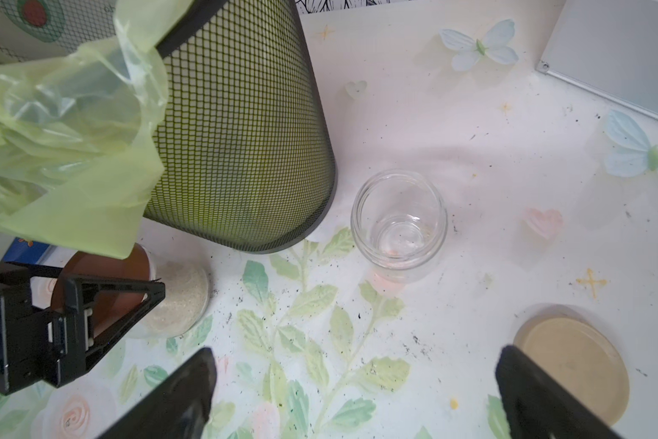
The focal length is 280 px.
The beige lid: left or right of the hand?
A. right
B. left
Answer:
A. right
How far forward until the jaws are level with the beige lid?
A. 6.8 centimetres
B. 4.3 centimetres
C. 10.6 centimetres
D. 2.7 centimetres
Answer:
C. 10.6 centimetres
